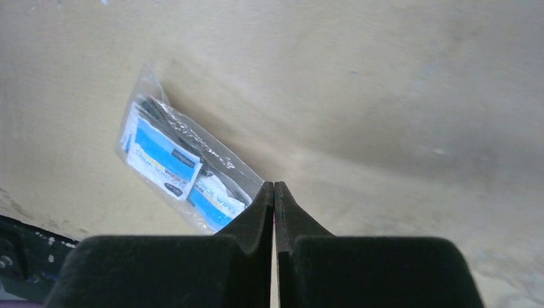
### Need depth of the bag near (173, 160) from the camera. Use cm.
The depth is 17.9 centimetres.

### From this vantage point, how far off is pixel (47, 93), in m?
About 0.203 metres.

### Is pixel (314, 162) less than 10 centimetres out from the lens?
No.

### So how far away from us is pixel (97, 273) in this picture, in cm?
It's roughly 3.2 centimetres from the lens.

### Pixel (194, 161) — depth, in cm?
Its depth is about 17.8 centimetres.

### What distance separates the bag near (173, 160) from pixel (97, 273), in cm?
roughly 15.5 centimetres

